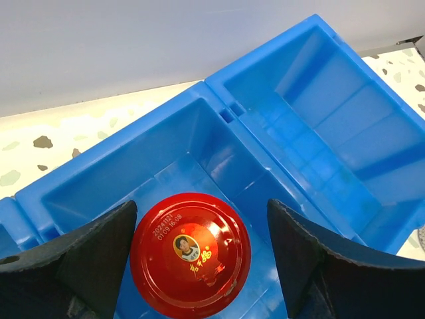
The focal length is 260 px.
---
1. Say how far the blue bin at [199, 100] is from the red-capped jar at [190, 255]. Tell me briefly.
approx 12.0 cm
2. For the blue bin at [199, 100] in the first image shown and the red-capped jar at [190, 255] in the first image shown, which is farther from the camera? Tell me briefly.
the blue bin
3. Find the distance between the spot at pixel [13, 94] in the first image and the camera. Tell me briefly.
Approximately 27.4 cm.
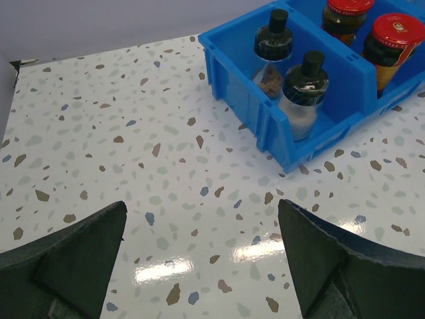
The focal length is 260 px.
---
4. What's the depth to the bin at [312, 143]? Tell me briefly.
Depth: 36.1 cm.
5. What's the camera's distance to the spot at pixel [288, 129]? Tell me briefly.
Roughly 32.4 cm.
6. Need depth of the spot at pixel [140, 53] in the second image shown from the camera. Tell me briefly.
Close to 55.7 cm.
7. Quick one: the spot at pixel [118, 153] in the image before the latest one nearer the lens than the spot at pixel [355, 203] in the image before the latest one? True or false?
true
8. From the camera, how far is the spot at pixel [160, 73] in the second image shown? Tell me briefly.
52.3 cm, roughly.
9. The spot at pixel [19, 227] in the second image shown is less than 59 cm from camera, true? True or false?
true
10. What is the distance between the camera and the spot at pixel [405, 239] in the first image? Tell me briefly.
Looks like 26.0 cm.
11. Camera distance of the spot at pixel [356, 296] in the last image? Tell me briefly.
About 6.8 cm.
